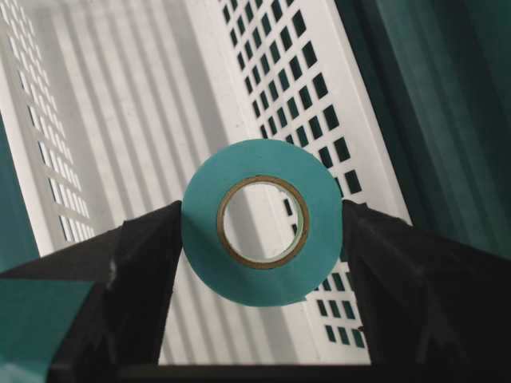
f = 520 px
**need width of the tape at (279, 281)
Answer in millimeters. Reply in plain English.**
About 46 mm, judging by the image.

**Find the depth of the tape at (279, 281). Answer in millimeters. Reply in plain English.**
Roughly 159 mm from the viewpoint.

